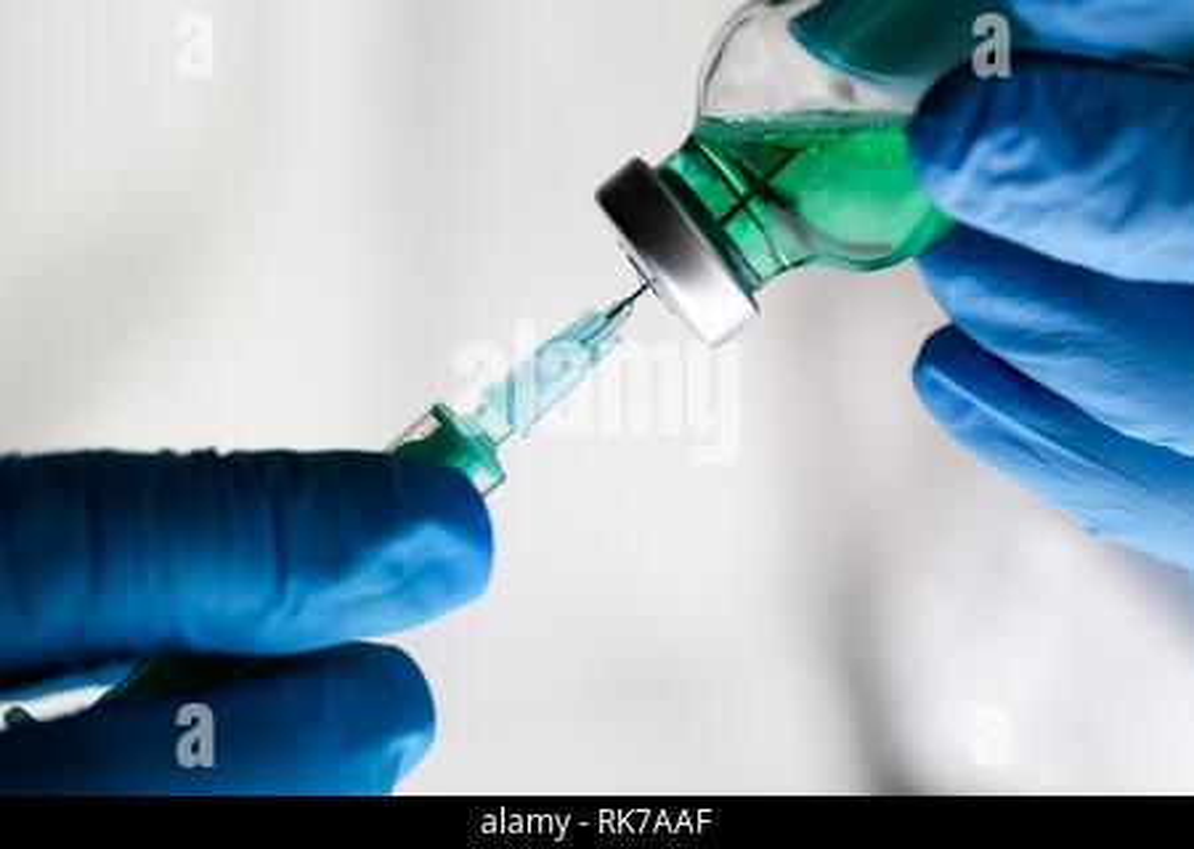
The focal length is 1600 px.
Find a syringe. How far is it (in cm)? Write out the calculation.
Location: (447, 452)
Edges: (102, 701), (643, 287)
Span in pixels = √((643 − 102)² + (701 − 287)²) = 681 px
Physical span ≈ 7.1 cm
Distance from the camera = focal length × physical span / span in pixels = 1600 × 7.1 / 681 = 16.7 cm
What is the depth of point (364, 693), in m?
0.161
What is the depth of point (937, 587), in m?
0.210
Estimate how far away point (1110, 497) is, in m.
0.191
